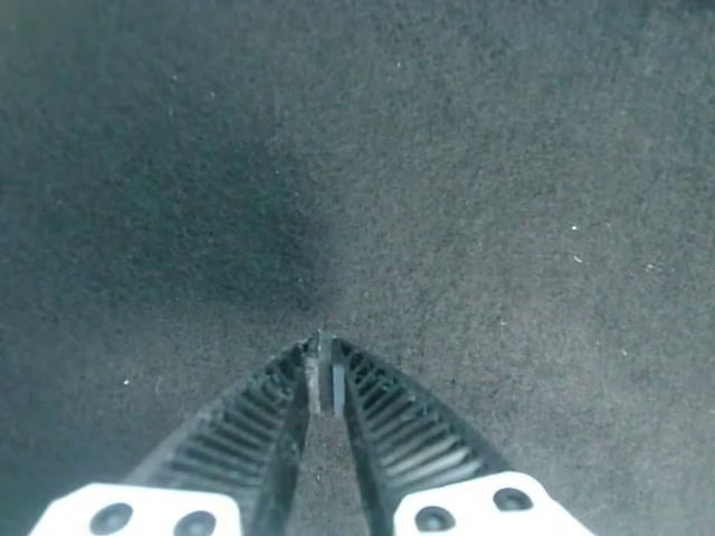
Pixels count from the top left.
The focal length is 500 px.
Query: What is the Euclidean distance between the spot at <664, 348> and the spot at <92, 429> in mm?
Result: 174
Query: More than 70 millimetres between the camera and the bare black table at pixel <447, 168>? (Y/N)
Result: Y
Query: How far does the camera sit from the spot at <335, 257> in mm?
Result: 147
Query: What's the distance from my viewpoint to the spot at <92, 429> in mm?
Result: 148
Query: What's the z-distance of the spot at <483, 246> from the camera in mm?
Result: 148
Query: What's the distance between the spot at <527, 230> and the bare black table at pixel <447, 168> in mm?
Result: 30
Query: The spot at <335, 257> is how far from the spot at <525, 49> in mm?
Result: 78
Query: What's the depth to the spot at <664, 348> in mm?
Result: 156
